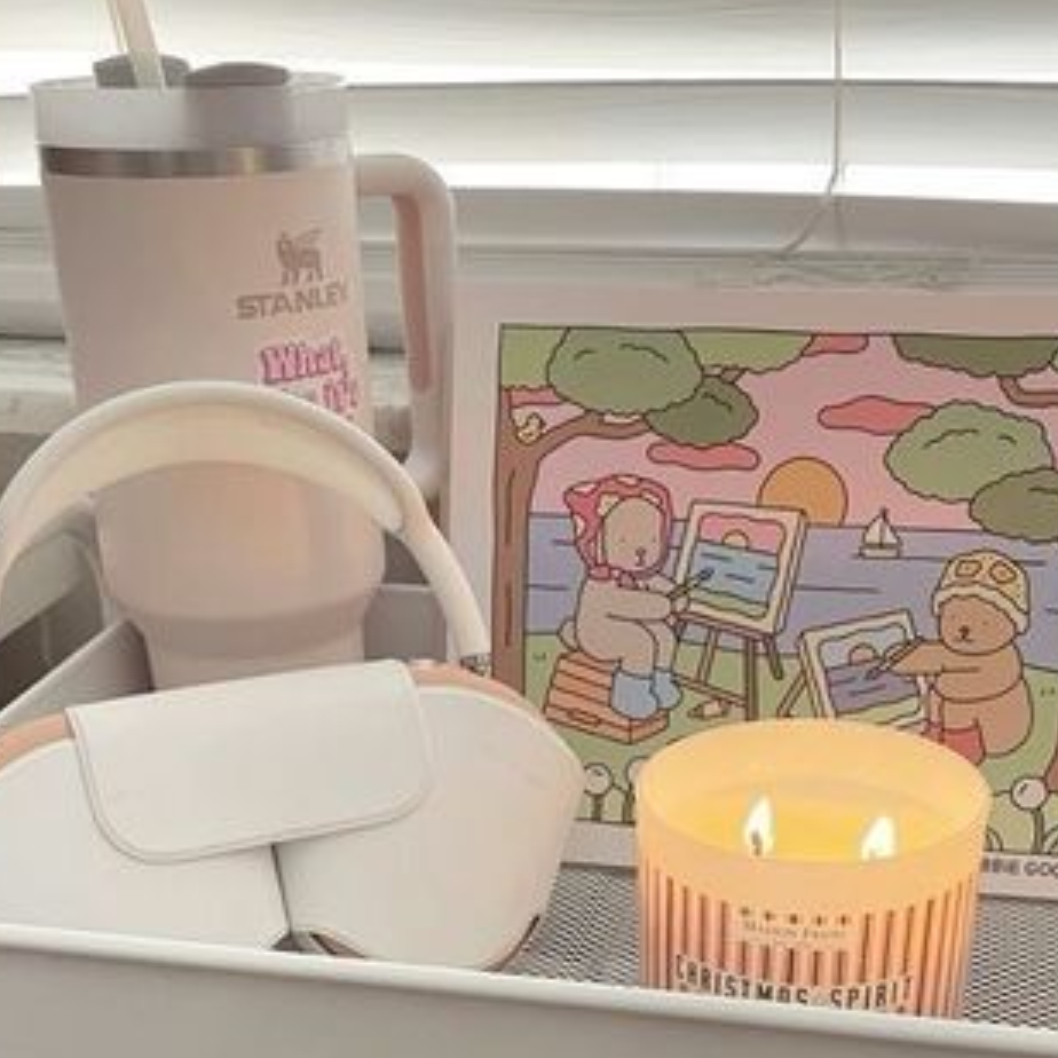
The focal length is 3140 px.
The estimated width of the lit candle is 11 centimetres.
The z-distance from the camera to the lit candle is 99 centimetres.
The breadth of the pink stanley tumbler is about 13 centimetres.
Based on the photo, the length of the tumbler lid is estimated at 10 centimetres.
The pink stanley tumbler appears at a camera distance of 107 centimetres.
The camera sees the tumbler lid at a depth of 105 centimetres.
